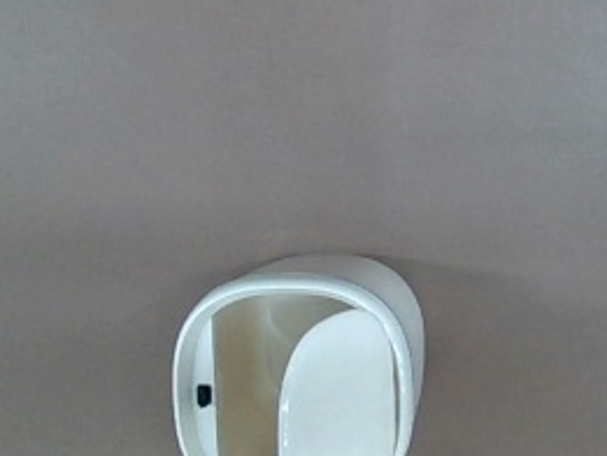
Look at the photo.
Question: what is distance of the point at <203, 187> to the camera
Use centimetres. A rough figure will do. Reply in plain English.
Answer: Around 65 centimeters.

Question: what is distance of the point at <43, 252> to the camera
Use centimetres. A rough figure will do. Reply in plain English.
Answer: Around 69 centimeters.

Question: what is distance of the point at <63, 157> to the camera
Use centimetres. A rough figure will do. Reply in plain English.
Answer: Around 67 centimeters.

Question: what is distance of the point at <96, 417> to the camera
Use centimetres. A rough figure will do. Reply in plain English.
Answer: Around 69 centimeters.

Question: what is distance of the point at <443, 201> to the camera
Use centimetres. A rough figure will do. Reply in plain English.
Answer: Around 61 centimeters.

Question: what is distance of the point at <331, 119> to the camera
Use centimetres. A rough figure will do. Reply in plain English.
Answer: Around 63 centimeters.

